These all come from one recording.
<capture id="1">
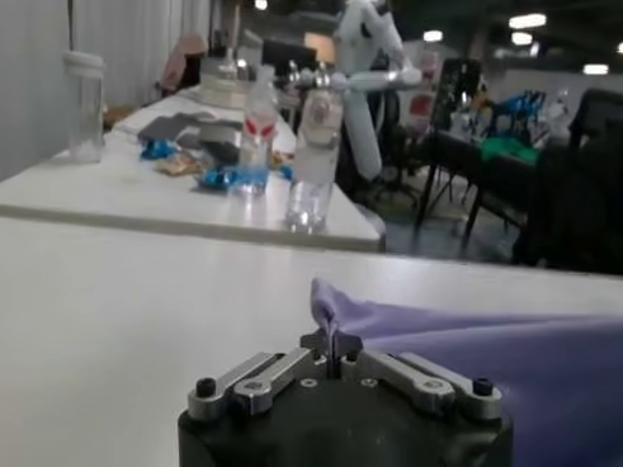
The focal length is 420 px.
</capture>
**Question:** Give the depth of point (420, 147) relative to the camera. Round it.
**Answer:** It's about 326 centimeters away.

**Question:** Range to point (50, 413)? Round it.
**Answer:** I'd estimate 27 centimeters.

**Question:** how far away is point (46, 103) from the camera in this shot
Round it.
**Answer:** It's roughly 234 centimeters from the lens.

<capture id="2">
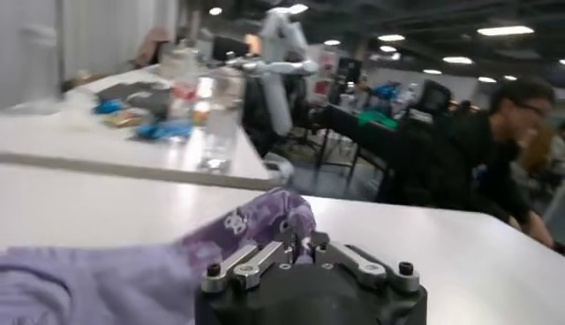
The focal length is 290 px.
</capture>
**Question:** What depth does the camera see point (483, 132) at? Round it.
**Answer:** Roughly 109 centimeters from the viewpoint.

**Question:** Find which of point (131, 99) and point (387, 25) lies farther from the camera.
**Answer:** That's point (387, 25).

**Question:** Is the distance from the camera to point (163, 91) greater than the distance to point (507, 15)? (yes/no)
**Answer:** no

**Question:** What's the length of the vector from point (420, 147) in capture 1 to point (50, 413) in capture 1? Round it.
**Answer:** That's roughly 326 centimeters.

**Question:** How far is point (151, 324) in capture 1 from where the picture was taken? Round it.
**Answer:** It's 37 centimeters away.

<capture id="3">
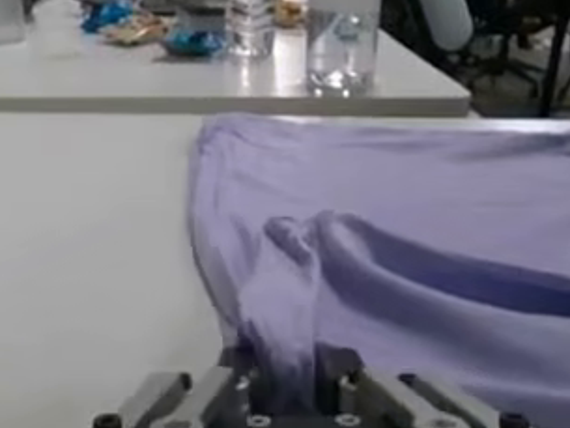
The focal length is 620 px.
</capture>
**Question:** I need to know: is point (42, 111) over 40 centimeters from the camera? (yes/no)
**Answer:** yes

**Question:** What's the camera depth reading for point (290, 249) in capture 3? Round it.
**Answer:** About 27 centimeters from the camera.

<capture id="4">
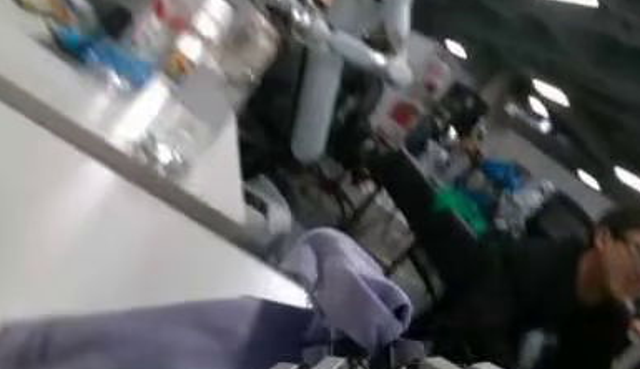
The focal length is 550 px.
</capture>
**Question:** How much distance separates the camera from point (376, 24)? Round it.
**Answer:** 223 centimeters or so.

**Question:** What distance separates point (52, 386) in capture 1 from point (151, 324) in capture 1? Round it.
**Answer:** My estimate is 10 centimeters.

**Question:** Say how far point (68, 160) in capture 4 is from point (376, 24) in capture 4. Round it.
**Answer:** They're about 188 centimeters apart.

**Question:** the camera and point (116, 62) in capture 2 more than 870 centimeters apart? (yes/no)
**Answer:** no

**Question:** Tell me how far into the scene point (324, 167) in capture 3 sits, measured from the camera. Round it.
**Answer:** About 41 centimeters from the camera.

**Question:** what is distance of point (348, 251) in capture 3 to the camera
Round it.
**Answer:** I'd say 27 centimeters.

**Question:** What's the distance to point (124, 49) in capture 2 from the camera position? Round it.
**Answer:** I'd estimate 423 centimeters.

